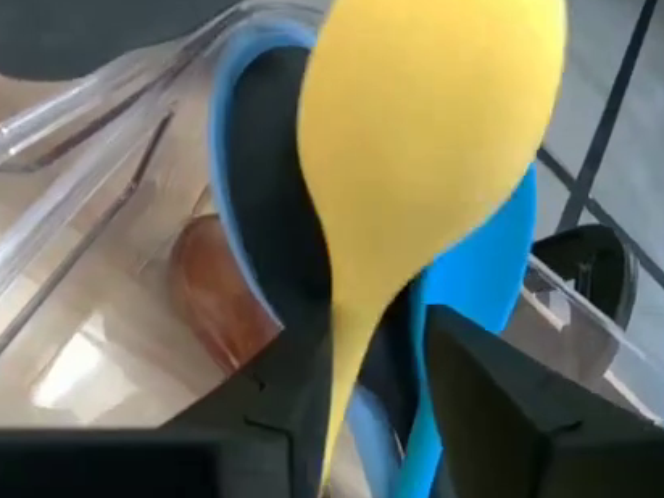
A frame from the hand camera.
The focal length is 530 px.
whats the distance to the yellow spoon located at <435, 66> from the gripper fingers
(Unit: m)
Looks like 0.053 m.

